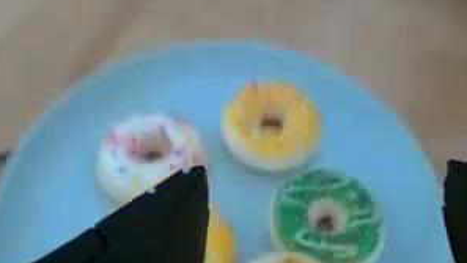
(1) If the photo were flipped upside down, which of the white sprinkled donut near <150, 150> or the green-frosted donut near <324, 210> would end up nearer the top edge?
Solution: The green-frosted donut
(2) If a text caption were centered exactly between the green-frosted donut near <324, 210> and the white sprinkled donut near <150, 150>, on which side of the caption would the green-frosted donut near <324, 210> be: left or right?
Solution: Right
(3) Tallying items from right to left across the image, does the white sprinkled donut near <150, 150> get tallied before the green-frosted donut near <324, 210>?
Solution: No
